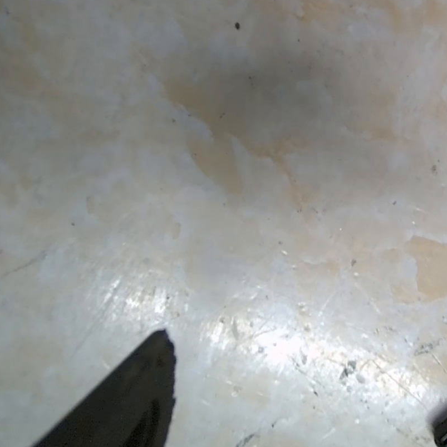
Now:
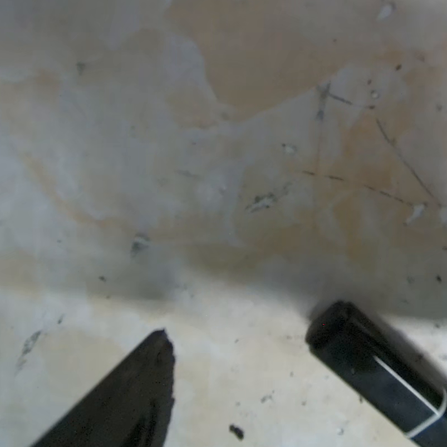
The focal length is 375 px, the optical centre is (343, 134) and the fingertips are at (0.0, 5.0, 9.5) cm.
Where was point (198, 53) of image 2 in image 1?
[415, 265]
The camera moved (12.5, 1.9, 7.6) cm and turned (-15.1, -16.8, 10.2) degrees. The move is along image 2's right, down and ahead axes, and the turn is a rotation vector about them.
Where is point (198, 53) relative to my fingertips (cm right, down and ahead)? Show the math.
Same point in image 1: (415, 265)
Lens distortion: small
Corrected for the turn = (415, 265) rotated by (15.1, 16.8, -10.2) degrees = (548, 144)
Disparity in x = 548 - 198 = 350 px
Pixels from centre = 548 - 343 = 205 px
Depth = (focal length · move right - pixels from centre · move ahead) / disparity = (375 · 12.5 - 205 · 7.6) / 350 = (4687.5 - 1558) / 350 = 3129.5 / 350 = 8.9 cm
Right of the camera = (x - centre x) · depth / focal length = (198 - 343) · 8.9 / 375 = -3.4 cm
Down from the camera = (y - centre y) · depth / focal length = (53 - 134) · 8.9 / 375 = -1.9 cm
From the fingertips = (right, down, depth) - fingertips = (-3.4, -1.9, 8.9) - (0.0, 5.0, 9.5) = (-3.4, -6.9, -0.6) cm
Between the fingers? no
